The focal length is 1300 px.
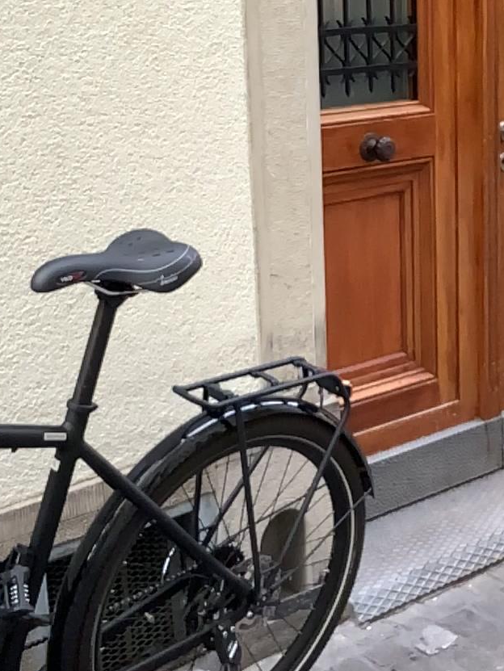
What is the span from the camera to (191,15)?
96.8 inches

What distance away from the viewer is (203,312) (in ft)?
8.59

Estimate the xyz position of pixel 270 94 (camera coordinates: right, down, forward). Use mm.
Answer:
(38, -489, 2618)

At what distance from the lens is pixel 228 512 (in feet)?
8.62

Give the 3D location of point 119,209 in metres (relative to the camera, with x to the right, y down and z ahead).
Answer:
(-0.25, -0.24, 2.44)

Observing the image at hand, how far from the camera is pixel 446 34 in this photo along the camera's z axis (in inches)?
129

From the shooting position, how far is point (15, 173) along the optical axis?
2298 millimetres

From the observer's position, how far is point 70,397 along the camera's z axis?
7.06 feet

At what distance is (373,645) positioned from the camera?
2.86 meters

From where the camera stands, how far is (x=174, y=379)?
2.59 metres

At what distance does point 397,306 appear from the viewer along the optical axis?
3.41 metres
